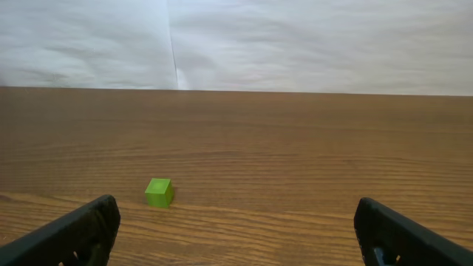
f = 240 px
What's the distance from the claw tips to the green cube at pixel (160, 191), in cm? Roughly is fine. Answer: 23 cm
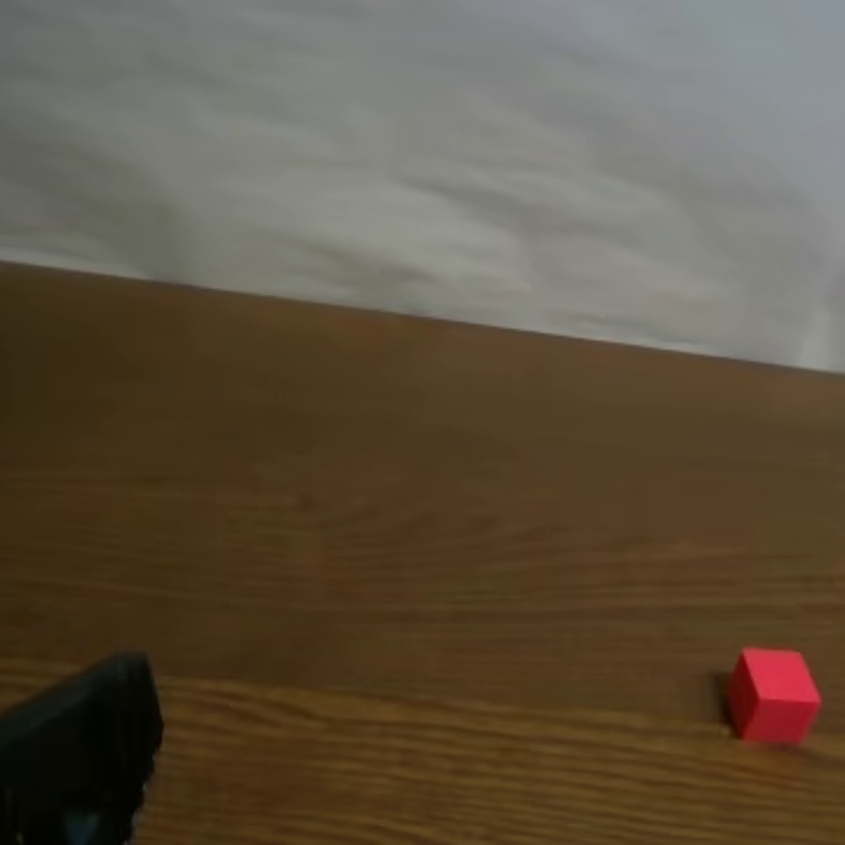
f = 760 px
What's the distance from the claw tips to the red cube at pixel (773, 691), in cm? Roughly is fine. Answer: 24 cm
